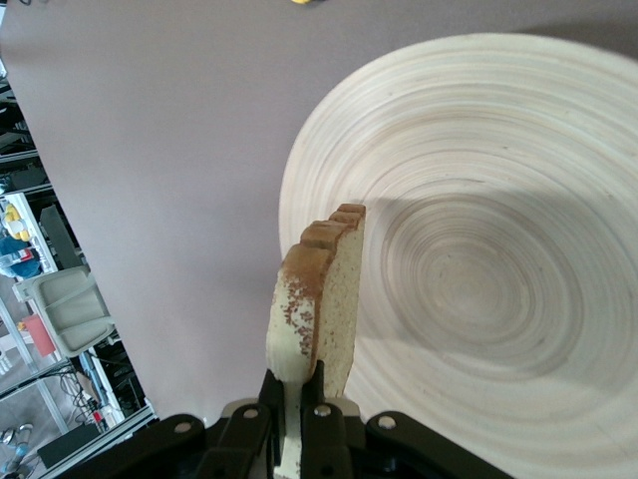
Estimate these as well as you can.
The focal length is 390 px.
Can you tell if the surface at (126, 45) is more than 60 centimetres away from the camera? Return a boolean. false
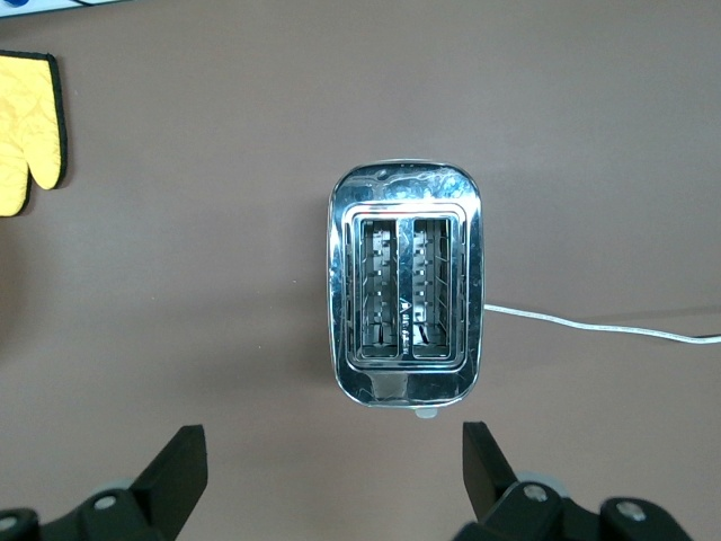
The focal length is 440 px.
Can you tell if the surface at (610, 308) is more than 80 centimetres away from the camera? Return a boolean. false
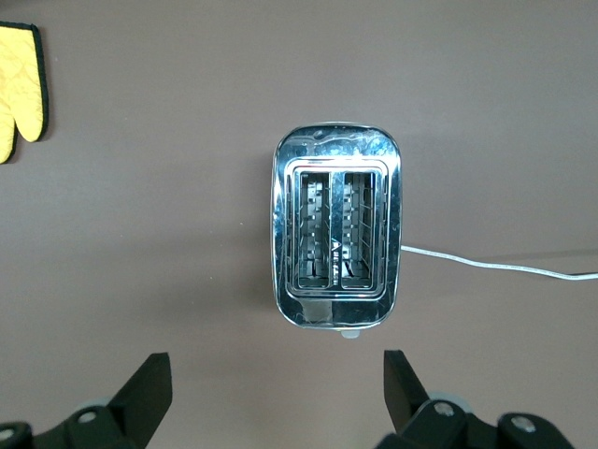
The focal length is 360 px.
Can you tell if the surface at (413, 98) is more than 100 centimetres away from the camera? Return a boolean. false
